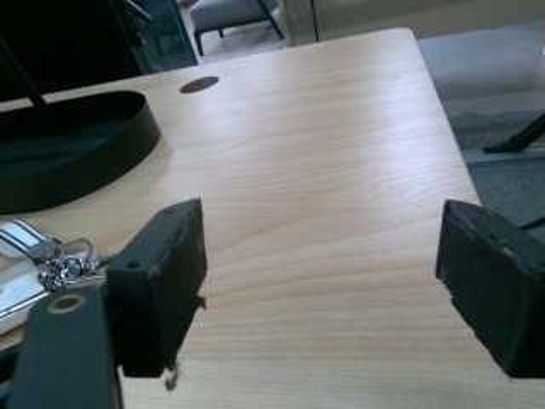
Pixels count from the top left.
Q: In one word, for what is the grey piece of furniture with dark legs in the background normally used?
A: Sitting
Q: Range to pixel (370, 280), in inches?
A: 6.2 inches
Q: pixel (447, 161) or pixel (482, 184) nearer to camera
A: pixel (447, 161)
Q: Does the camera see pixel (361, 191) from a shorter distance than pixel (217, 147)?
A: yes
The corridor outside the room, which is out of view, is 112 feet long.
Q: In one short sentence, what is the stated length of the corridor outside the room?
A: The corridor is stated to be 112 feet long.
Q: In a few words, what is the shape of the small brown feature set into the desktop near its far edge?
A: Round or oval
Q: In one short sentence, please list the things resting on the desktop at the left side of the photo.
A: A black tray, a shiny silver metallic item and a white object are resting there.
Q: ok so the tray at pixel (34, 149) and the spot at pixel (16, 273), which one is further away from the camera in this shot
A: the tray
